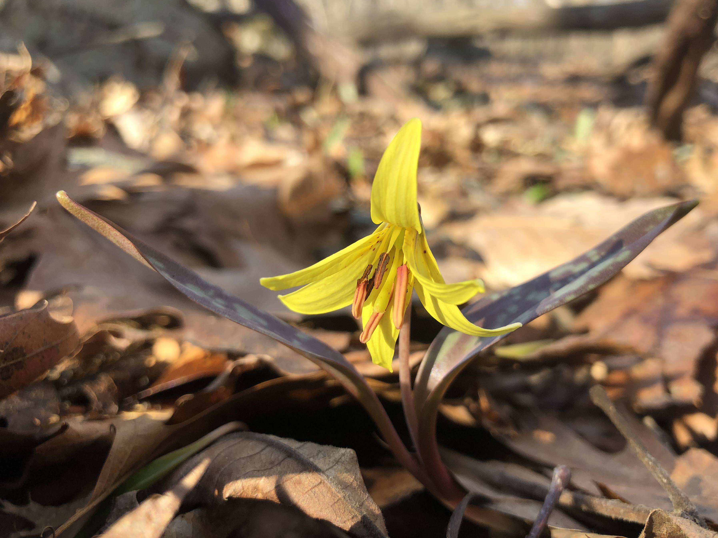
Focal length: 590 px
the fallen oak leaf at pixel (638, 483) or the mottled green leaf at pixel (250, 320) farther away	the fallen oak leaf
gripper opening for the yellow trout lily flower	0.055 m
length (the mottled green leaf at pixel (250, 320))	0.105 m
